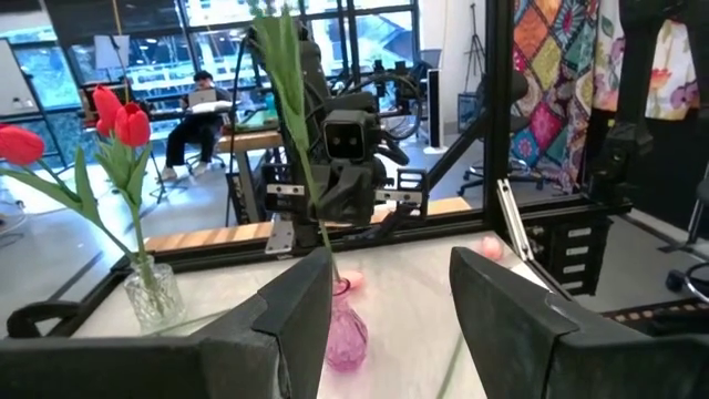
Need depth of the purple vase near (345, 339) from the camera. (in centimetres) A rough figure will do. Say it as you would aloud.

Forty-one centimetres

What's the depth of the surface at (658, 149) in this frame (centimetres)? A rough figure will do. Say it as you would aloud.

Two hundred three centimetres

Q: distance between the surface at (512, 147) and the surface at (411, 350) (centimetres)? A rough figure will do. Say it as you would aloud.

Three hundred six centimetres

